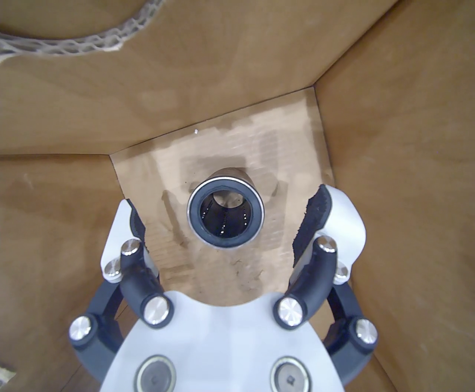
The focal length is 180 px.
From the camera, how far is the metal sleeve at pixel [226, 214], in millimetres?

162 millimetres

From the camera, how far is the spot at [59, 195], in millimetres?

123 millimetres

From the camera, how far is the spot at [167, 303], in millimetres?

59 millimetres

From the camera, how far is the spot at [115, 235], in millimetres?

88 millimetres

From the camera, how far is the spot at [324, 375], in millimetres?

43 millimetres

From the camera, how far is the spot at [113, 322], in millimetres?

70 millimetres

